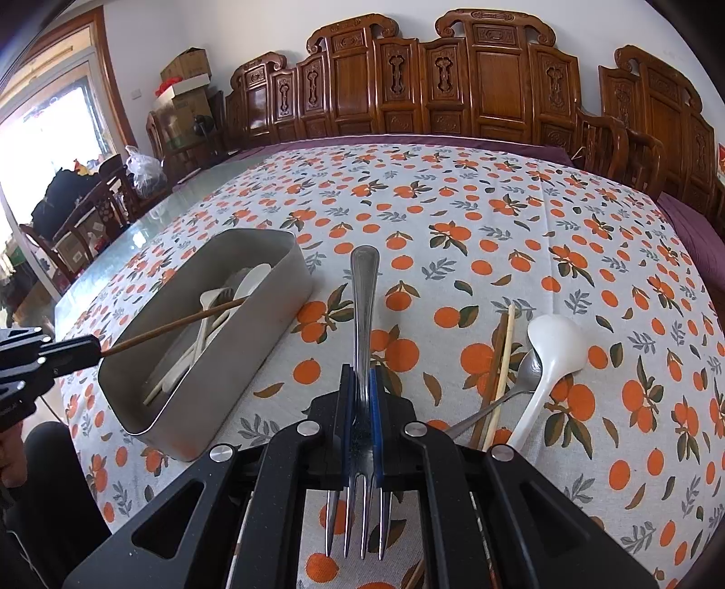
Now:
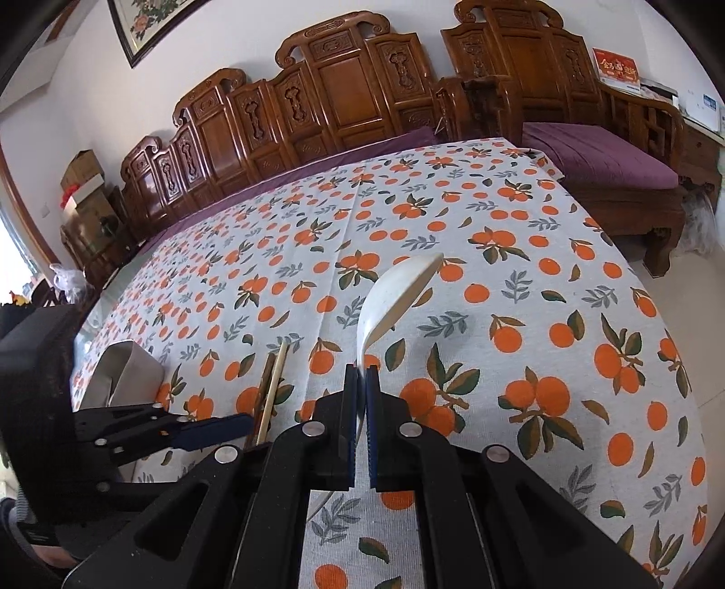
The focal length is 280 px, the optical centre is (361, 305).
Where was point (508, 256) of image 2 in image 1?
[672, 306]
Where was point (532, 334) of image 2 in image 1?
[685, 372]
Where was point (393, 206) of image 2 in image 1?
[582, 218]
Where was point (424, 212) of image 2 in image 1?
[610, 237]
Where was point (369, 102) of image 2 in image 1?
[517, 102]
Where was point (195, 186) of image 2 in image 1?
[311, 115]
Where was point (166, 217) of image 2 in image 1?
[267, 135]
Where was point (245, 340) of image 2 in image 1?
[459, 287]
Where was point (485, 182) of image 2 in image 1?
[647, 234]
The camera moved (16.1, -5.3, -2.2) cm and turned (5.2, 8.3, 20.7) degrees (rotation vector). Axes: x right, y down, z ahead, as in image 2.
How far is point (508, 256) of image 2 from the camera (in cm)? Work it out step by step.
In image 1: (672, 306)
Lens distortion: too large to triangulate
Depth ≈ 22.8 cm
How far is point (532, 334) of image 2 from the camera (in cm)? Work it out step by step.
In image 1: (685, 372)
Lens distortion: too large to triangulate
Depth ≈ 17.2 cm
